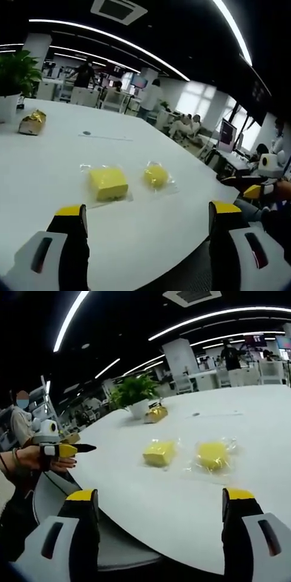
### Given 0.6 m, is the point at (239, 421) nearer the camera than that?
yep

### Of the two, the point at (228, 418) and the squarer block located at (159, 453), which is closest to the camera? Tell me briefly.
Looks like the squarer block located at (159, 453).

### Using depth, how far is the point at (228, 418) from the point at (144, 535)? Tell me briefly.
Estimated: 0.527 m.

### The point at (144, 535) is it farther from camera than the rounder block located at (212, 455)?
nope

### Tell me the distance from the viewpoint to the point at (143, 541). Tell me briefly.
Roughly 0.191 m from the viewpoint.

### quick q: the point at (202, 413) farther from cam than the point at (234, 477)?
yep

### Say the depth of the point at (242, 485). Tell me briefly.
About 0.200 m from the camera.

